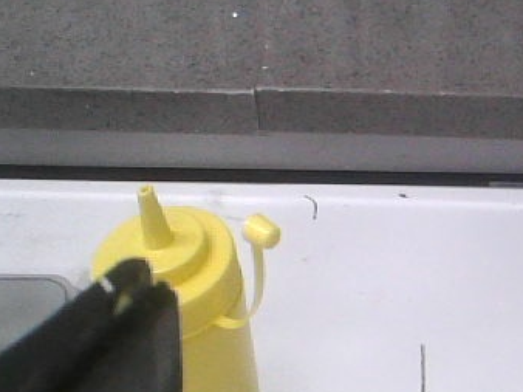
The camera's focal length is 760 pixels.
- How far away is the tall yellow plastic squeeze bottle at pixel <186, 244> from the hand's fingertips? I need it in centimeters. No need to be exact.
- about 22 centimeters
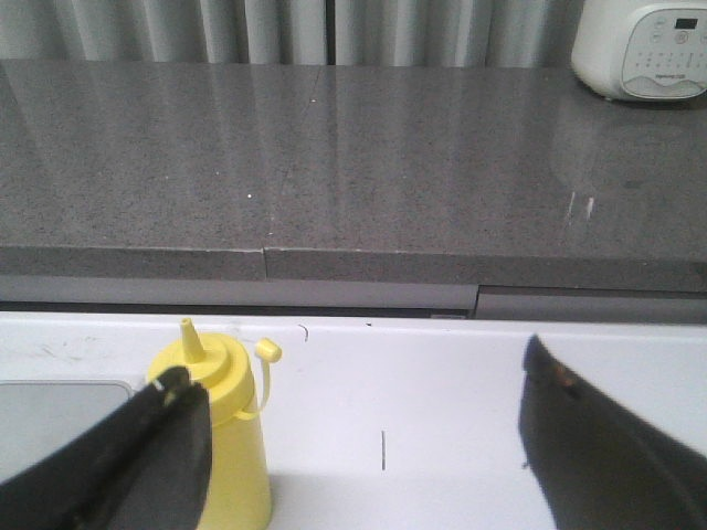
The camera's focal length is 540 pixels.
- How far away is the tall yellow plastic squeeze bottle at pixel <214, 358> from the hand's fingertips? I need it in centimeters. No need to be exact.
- about 22 centimeters
